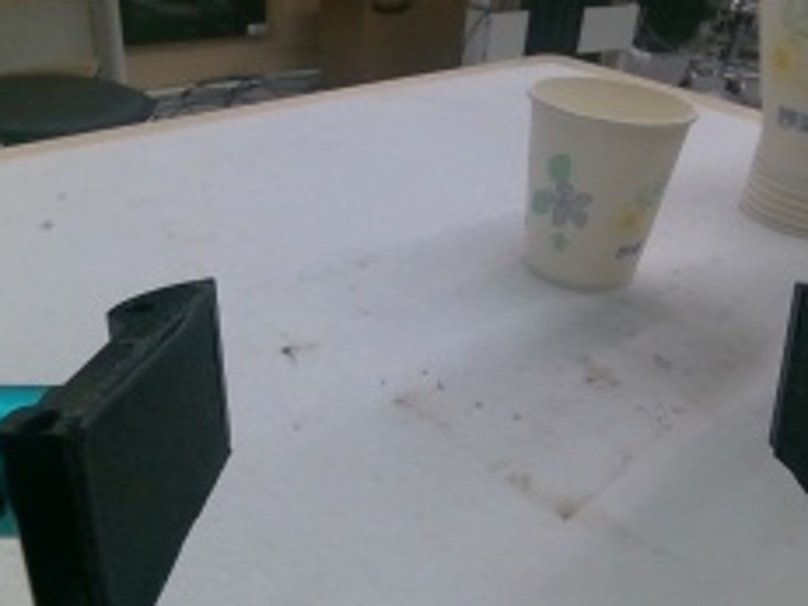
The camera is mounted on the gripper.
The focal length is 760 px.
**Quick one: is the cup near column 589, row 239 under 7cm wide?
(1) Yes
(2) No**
1

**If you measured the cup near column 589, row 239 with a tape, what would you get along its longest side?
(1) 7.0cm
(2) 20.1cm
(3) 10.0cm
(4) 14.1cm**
3

